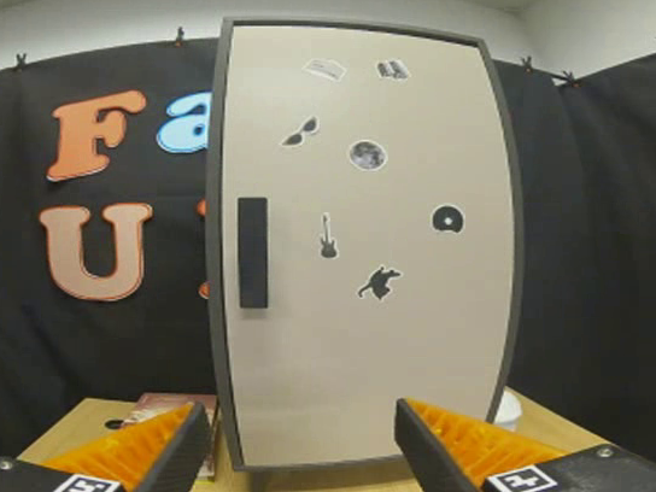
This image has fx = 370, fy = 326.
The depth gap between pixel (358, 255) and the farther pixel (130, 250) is 45cm.
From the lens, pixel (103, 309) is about 88cm away.
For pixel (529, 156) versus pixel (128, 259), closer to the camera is pixel (128, 259).
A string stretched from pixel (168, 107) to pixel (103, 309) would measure 68cm.
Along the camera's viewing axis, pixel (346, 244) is 43cm out.
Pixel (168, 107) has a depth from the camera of 90cm.
